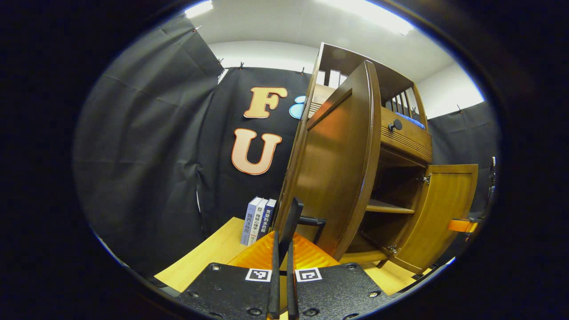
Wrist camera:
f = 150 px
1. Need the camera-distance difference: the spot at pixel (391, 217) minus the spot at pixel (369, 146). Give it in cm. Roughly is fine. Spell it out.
Thirty-eight centimetres.
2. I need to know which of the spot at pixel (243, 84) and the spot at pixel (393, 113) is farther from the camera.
The spot at pixel (243, 84).
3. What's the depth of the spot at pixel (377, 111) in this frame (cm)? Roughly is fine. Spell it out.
Twelve centimetres.
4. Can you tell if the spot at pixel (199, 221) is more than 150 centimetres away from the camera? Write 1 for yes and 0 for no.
0
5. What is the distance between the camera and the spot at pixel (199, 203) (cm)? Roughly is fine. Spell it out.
Eighty-eight centimetres.
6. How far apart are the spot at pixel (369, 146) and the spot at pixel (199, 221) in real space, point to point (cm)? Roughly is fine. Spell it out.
One hundred fourteen centimetres.
